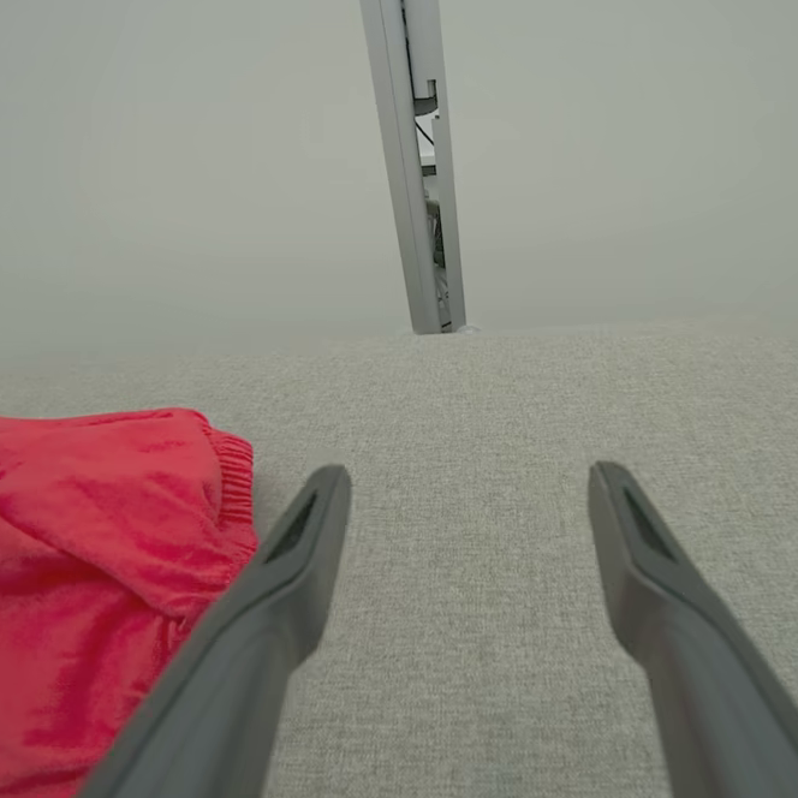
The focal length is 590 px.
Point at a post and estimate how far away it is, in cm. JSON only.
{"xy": [412, 142], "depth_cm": 62.2}
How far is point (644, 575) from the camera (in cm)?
8.2
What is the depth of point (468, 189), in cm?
64.3
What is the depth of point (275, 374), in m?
0.373
